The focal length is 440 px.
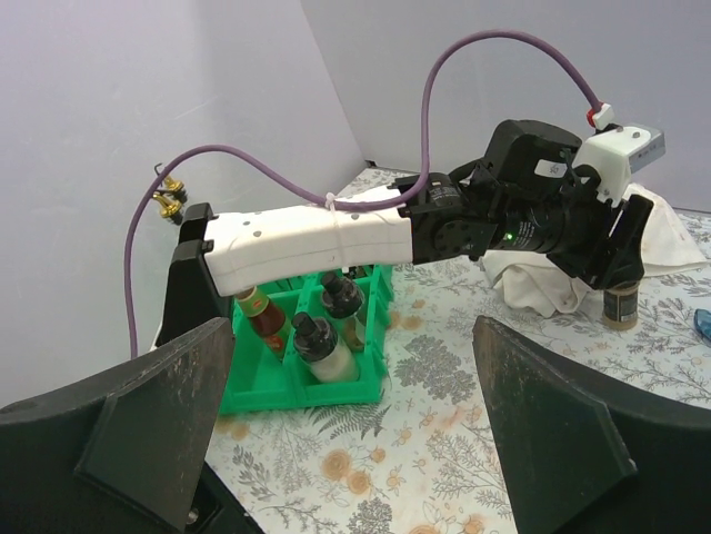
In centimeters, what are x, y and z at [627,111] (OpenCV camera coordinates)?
(40.2, -23.7, 64.0)

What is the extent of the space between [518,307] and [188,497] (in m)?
0.558

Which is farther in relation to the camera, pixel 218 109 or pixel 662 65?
pixel 218 109

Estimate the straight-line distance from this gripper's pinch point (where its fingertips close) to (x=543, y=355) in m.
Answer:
0.064

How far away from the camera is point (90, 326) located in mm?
789

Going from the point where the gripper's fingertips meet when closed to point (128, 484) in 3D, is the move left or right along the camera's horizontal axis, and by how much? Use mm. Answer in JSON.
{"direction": "left", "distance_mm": 41}

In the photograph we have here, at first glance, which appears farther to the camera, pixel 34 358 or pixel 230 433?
pixel 34 358

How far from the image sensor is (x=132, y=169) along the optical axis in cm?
77.1

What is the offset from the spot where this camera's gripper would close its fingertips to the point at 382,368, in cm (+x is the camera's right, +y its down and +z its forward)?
(3.9, 11.5, 45.6)

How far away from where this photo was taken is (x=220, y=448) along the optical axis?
643mm

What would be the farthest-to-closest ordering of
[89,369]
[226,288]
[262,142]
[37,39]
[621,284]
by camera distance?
1. [262,142]
2. [89,369]
3. [37,39]
4. [621,284]
5. [226,288]

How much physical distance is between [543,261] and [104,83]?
29.20 inches

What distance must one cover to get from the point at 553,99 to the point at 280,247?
1.853ft

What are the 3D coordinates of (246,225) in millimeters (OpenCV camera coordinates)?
(-98, -41, 388)

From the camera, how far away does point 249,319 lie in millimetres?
634

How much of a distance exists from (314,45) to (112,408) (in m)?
1.026

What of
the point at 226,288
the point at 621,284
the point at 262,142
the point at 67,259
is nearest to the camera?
the point at 226,288

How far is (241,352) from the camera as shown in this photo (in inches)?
27.28

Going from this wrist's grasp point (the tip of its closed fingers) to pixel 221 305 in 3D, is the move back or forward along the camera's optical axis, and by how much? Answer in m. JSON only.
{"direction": "forward", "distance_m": 0.245}

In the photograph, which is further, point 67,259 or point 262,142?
point 262,142

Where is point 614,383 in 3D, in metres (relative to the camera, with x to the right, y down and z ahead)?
(0.053, 0.023, 0.089)

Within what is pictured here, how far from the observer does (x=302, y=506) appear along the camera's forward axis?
1.759 ft

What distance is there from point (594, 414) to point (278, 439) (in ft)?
1.979

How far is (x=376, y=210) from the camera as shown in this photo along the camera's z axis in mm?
382

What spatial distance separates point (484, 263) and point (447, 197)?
334 millimetres

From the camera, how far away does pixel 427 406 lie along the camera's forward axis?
574mm

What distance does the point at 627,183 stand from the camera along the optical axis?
403 mm
